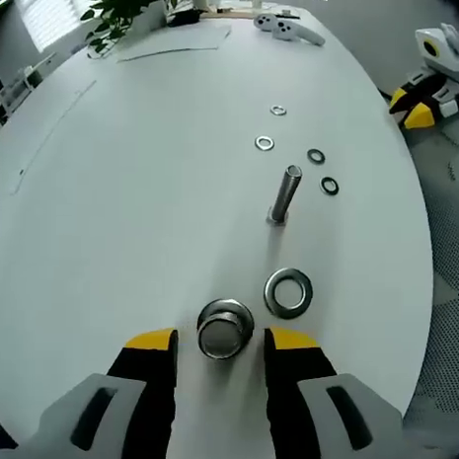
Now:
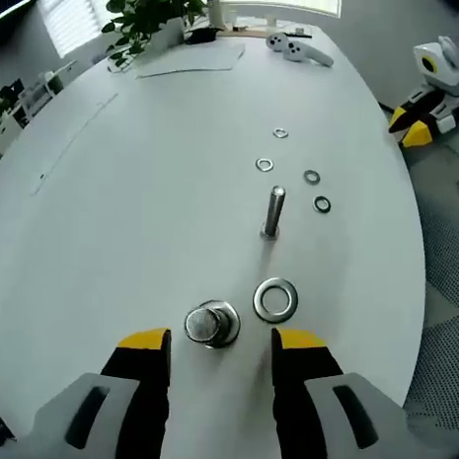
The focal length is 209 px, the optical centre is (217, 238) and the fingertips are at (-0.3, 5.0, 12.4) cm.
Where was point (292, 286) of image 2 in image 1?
[306, 277]
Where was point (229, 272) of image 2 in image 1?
[235, 264]
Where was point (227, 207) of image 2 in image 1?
[227, 191]
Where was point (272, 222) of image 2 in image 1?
[283, 206]
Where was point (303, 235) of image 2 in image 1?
[311, 220]
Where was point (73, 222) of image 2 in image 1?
[56, 218]
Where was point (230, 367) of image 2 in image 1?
[243, 367]
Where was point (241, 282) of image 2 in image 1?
[249, 273]
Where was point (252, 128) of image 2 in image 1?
[246, 107]
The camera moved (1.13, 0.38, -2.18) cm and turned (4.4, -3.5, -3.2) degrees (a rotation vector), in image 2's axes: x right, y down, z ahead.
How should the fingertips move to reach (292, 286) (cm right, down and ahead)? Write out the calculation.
In image 1: (306, 277)
Lens distortion: small
Corrected for the turn = (306, 277) rotated by (-4.4, 3.5, 3.2) degrees = (320, 301)
Disparity in x = 320 - 292 = 28 px
Pixels from centre = 320 - 217 = 103 px
Depth = (focal length * move right - pixels from centre * move ahead) / disparity = (209 * 1.13 - 103 * (-2.18)) / 28 = (236.17 - (-224.54)) / 28 = 460.71 / 28 = 16.5 cm
Right of the camera ≈ 6.4 cm
Down from the camera ≈ 4.1 cm
From the fingertips = (right, down, depth) - fingertips = (6.4, 4.1, 16.5) - (-0.3, 5.0, 12.4) = (6.7, -0.9, 4.1) cm
Between the fingers? no
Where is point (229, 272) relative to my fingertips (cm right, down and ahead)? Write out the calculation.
In image 1: (235, 264)
Lens distortion: small
Corrected for the turn = (235, 264) rotated by (-4.4, 3.5, 3.2) degrees = (246, 282)
Disparity in x = 246 - 229 = 17 px
Pixels from centre = 246 - 217 = 29 px
Depth = (focal length * move right - pixels from centre * move ahead) / disparity = (209 * 1.13 - 29 * (-2.18)) / 17 = (236.17 - (-63.22)) / 17 = 299.39 / 17 = 17.6 cm
Right of the camera = (x - centre x) * depth / focal length = (229 - 217) * 17.6 / 209 = 1.0 cm
Down from the camera = (y - centre y) * depth / focal length = (272 - 238) * 17.6 / 209 = 2.9 cm
From the fingertips = (right, down, depth) - fingertips = (1.0, 2.9, 17.6) - (-0.3, 5.0, 12.4) = (1.3, -2.1, 5.2) cm
Between the fingers? no
